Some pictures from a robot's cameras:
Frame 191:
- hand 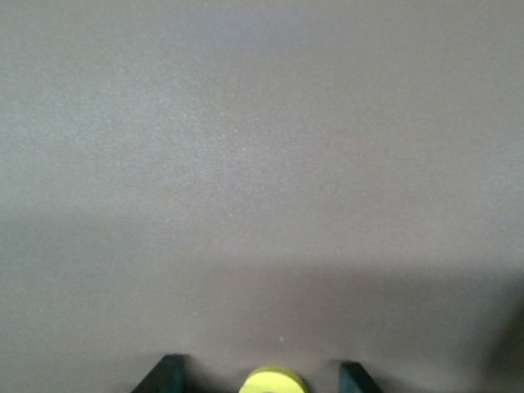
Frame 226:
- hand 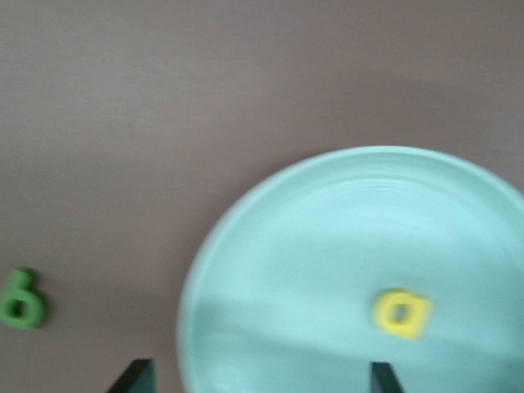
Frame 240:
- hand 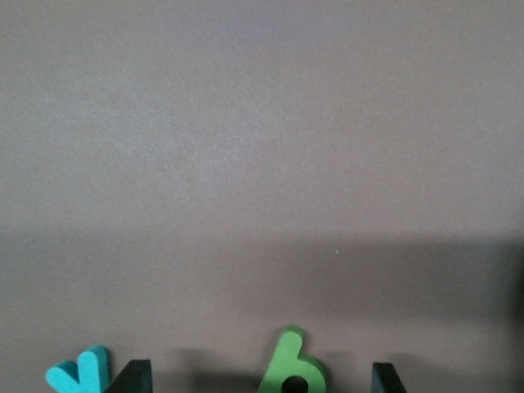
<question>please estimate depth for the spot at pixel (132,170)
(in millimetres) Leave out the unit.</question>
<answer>173</answer>
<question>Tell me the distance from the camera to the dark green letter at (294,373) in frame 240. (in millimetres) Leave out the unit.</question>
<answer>155</answer>
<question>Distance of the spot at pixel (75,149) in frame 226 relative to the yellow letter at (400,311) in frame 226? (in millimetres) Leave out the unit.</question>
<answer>197</answer>
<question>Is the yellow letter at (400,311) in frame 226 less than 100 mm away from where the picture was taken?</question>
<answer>No</answer>
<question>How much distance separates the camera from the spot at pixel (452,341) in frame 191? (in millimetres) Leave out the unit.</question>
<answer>137</answer>
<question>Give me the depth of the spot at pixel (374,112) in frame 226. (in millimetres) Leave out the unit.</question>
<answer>223</answer>
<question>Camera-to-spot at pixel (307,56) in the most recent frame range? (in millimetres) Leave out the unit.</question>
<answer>163</answer>
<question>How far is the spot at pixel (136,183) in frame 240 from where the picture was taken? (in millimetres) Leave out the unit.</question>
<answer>172</answer>
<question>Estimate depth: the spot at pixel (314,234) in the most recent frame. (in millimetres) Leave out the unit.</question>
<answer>162</answer>
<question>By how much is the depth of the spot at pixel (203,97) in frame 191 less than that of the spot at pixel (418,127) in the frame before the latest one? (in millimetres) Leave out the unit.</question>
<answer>65</answer>
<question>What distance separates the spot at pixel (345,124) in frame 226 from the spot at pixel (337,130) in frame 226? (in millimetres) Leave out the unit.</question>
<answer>5</answer>
